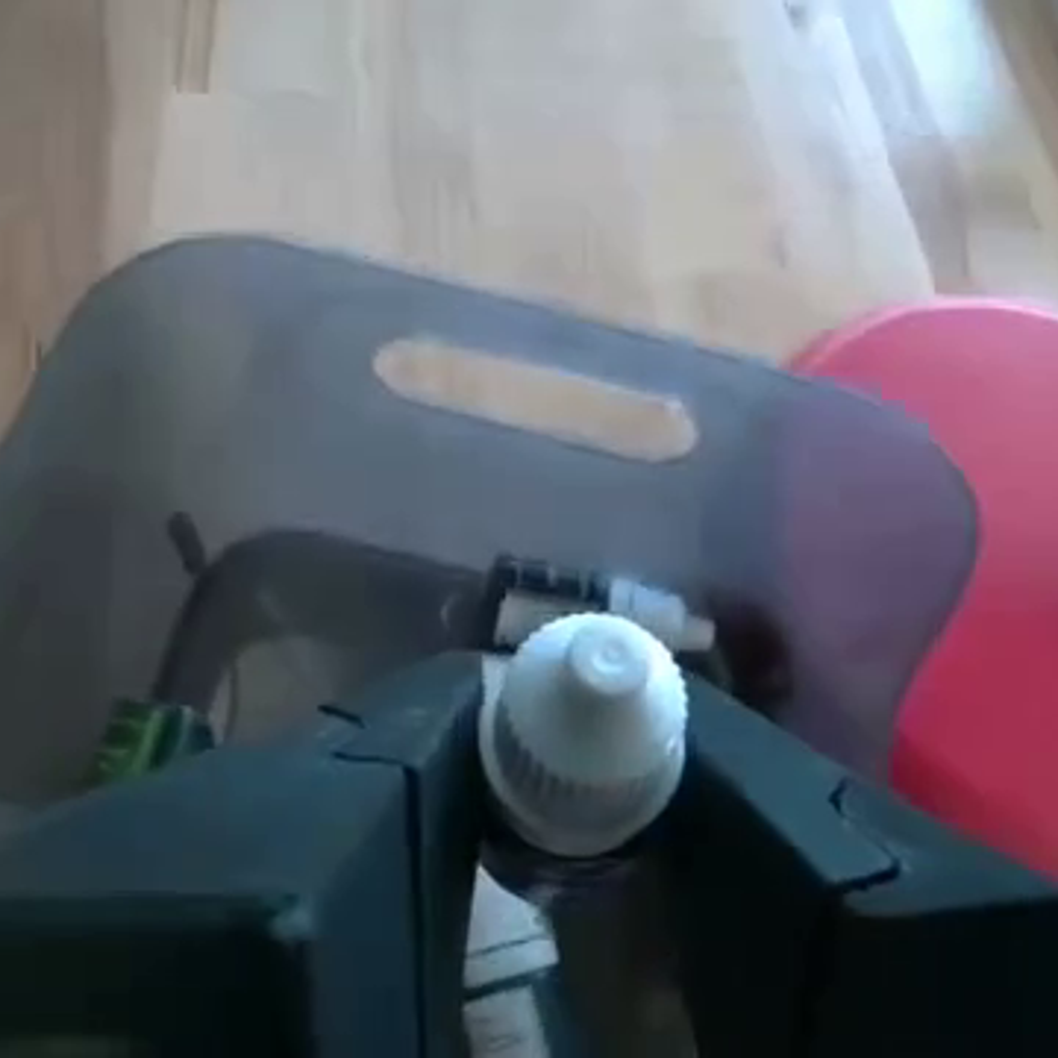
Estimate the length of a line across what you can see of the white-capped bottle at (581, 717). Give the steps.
Physical size ≈ 2.2 cm
Edges: (581, 612), (581, 856)
Size in the image = 856 - 612 = 244 px
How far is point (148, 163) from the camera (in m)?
0.26
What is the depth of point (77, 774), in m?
0.19
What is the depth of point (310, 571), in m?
0.21
